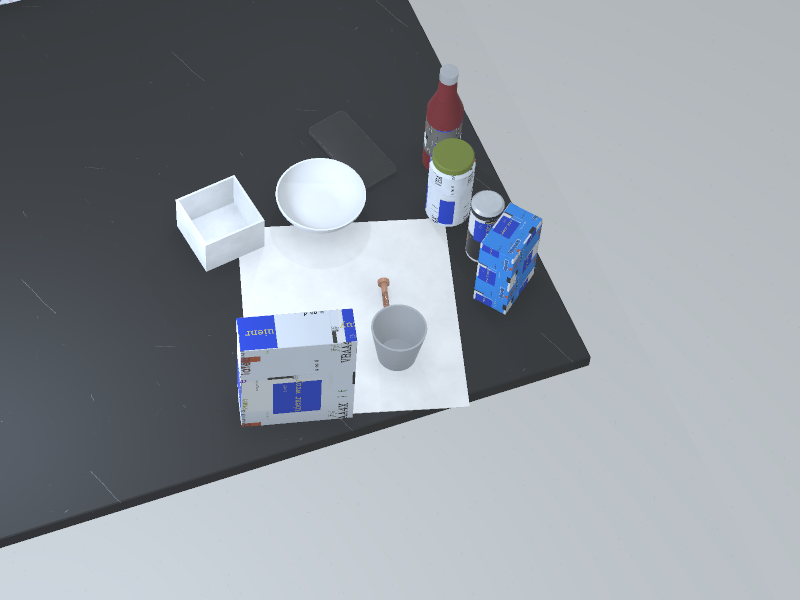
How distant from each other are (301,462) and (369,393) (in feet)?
2.648

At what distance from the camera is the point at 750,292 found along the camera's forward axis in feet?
15.092

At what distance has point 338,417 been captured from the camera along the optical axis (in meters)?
3.518

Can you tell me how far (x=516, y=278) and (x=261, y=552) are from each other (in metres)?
0.911

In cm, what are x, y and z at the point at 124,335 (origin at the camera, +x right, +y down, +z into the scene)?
(-43.4, 5.6, 358.9)

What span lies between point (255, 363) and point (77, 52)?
0.828 m

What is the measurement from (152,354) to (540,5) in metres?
1.752

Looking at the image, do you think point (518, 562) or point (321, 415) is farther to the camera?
point (518, 562)

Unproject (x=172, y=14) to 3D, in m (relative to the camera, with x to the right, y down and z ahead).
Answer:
(-0.396, -0.497, 3.965)

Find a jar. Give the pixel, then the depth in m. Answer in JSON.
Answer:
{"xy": [450, 182], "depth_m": 3.631}

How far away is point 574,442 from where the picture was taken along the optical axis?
4382mm

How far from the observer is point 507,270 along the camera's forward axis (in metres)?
3.550

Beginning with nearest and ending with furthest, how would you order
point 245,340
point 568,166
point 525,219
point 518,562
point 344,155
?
point 245,340 < point 525,219 < point 344,155 < point 518,562 < point 568,166

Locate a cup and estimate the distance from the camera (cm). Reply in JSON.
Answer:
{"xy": [398, 335], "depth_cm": 359.9}

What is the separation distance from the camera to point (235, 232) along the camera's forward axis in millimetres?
3622

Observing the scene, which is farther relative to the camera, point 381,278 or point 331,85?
point 331,85

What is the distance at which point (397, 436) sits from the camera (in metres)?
4.370

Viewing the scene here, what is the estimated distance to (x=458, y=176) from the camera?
11.892ft

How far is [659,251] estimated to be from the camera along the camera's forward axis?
4.646m
